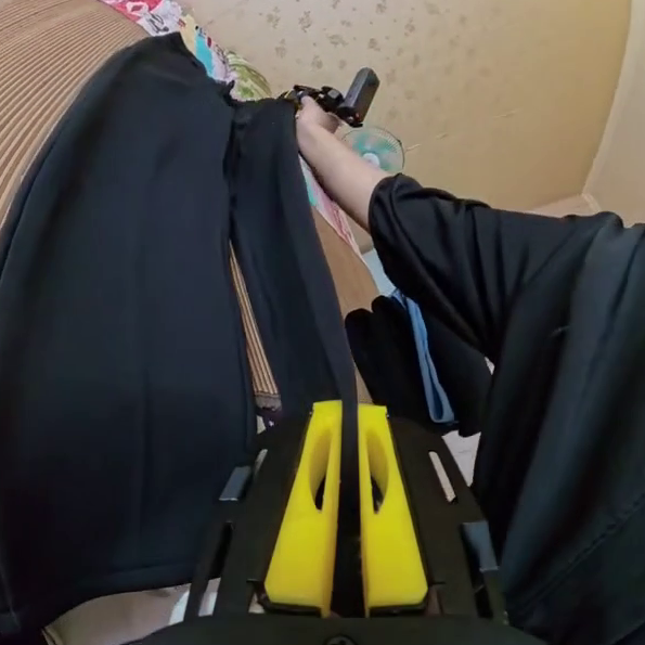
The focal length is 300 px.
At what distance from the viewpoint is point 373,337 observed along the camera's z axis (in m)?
0.70

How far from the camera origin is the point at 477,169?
2.13 m

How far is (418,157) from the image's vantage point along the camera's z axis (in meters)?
1.97

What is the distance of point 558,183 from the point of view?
91.33 inches

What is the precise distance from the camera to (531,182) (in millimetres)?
2297

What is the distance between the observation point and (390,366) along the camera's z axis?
66.5cm

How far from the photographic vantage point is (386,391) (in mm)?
650
